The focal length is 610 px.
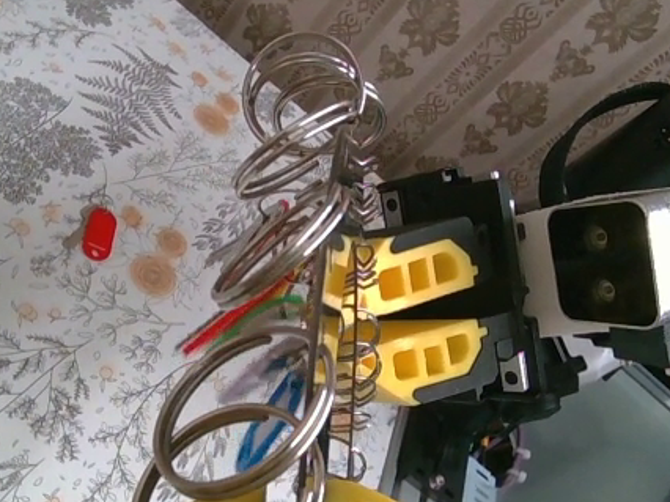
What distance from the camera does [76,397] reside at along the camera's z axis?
0.389m

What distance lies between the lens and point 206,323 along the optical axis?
1.588 feet

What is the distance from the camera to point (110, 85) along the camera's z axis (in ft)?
1.873

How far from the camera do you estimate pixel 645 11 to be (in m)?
0.659

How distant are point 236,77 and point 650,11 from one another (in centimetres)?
43.4

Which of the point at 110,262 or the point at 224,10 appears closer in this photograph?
the point at 110,262

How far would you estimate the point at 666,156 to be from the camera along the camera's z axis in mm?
274

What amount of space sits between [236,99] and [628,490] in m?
0.650

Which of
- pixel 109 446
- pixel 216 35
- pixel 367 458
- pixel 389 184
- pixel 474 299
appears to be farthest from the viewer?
pixel 216 35

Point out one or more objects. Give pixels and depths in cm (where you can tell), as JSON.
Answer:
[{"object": "small red-tagged key", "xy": [98, 233], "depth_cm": 46.4}, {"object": "keyring", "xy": [323, 402]}]

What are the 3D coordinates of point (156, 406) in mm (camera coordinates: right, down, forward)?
(-128, 111, 423)

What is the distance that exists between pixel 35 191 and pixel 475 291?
35.7 centimetres

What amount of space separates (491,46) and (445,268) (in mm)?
552

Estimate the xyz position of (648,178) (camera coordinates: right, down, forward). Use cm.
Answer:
(13.5, -3.1, 27.9)

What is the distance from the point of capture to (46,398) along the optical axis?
1.234 ft

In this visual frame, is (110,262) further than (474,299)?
Yes

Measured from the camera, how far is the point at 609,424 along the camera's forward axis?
2.628ft

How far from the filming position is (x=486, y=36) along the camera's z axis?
708mm
